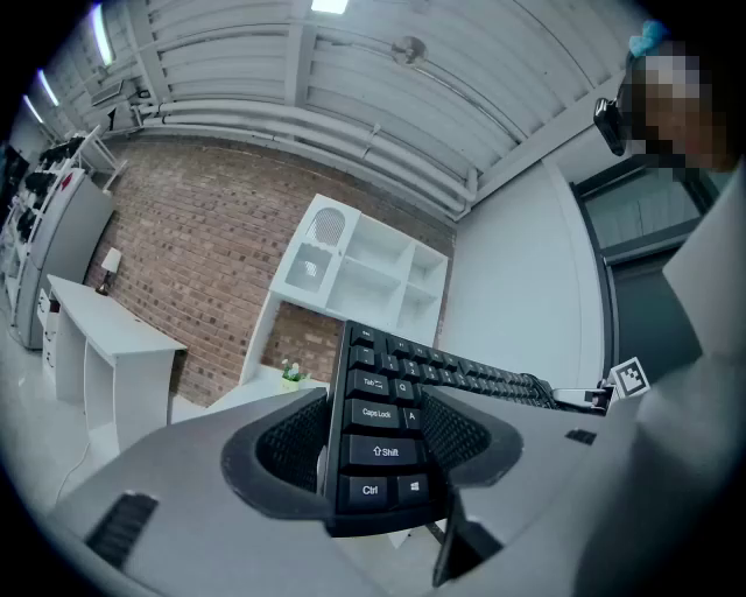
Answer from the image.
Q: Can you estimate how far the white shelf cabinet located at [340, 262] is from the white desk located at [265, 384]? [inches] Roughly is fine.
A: ~32 inches
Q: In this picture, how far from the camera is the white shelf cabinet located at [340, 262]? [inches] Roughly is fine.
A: ~37 inches
